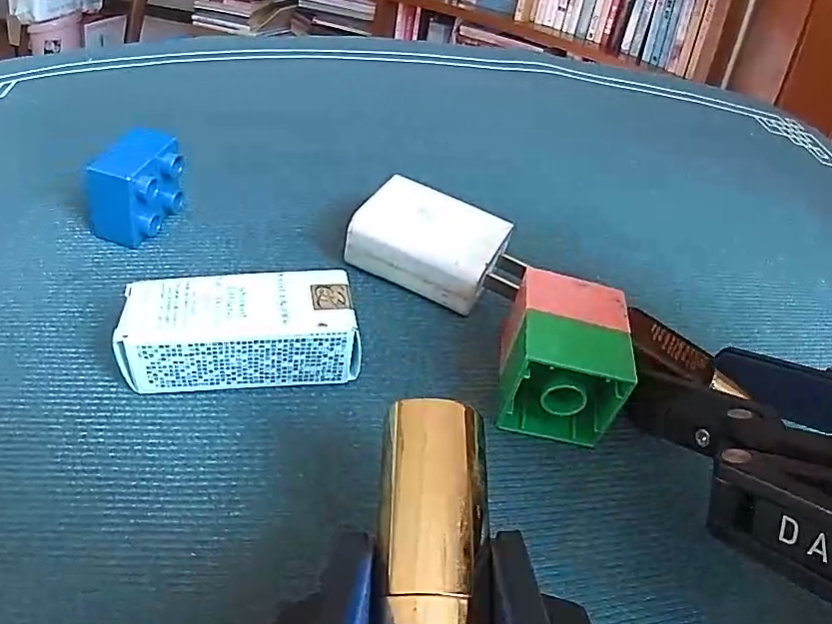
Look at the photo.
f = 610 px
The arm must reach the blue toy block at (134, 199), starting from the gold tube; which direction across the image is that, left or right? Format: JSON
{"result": "left"}
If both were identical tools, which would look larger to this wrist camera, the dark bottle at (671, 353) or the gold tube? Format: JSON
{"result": "the gold tube"}
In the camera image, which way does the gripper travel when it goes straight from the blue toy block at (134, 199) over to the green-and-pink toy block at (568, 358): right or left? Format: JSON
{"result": "right"}
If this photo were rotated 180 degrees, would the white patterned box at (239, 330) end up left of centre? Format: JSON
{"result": "no"}
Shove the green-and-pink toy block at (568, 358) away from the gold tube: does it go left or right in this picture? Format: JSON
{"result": "right"}
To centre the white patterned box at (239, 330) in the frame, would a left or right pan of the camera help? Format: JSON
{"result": "left"}
